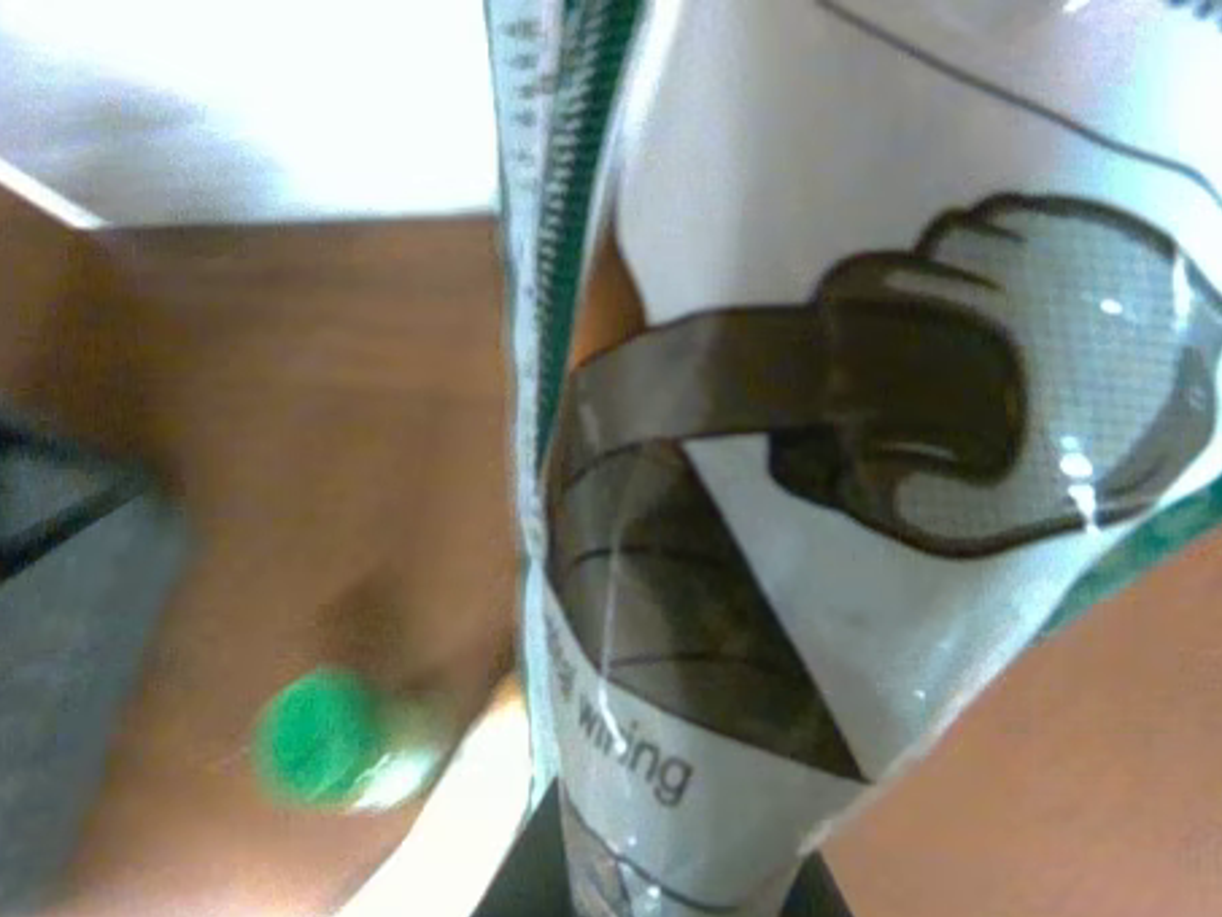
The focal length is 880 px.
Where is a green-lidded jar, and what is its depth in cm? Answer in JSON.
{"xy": [352, 743], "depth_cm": 46.5}
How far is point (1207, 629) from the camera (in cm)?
38.5
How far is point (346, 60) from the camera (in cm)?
57.4
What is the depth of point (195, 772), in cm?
61.3
